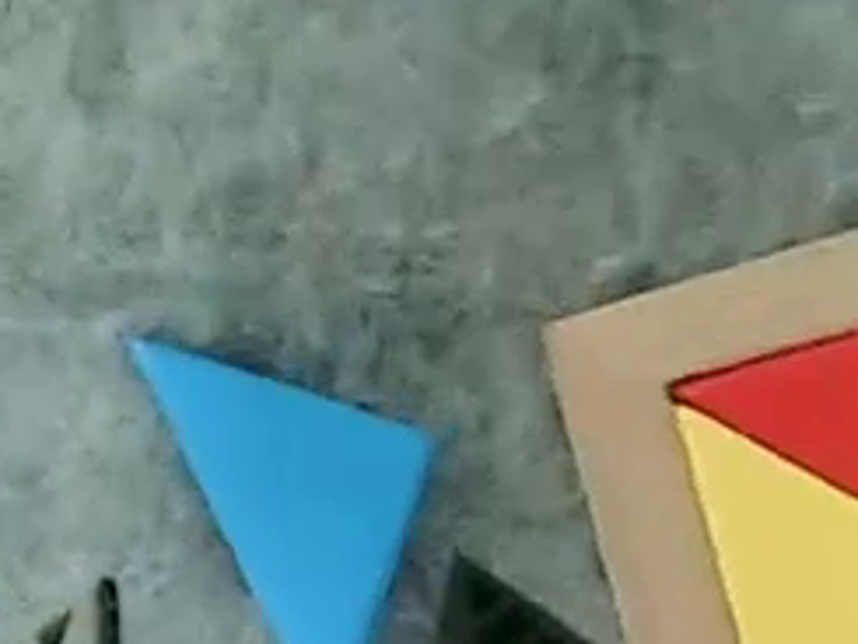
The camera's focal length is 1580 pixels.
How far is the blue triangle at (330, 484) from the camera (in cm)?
16.7
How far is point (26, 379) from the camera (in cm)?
17.4
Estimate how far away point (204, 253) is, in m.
0.176
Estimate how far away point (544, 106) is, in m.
0.178
